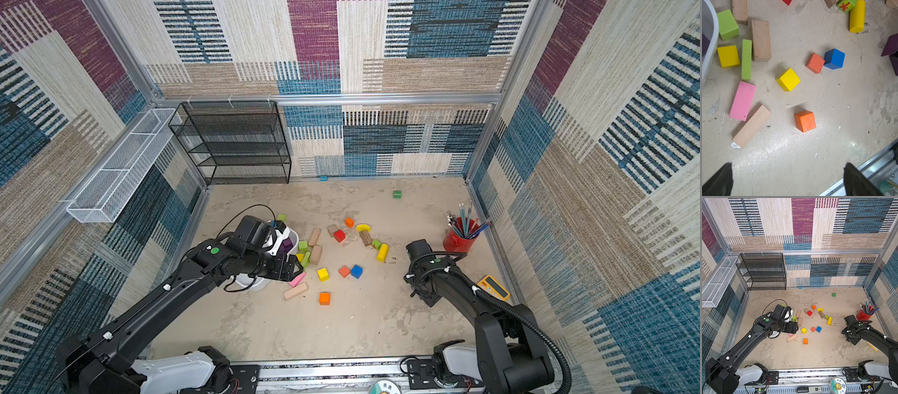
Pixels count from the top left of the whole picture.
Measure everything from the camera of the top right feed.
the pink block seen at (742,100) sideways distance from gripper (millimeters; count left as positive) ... 79
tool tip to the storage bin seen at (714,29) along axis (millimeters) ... 122
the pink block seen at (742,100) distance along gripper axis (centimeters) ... 13
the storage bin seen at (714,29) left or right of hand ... left
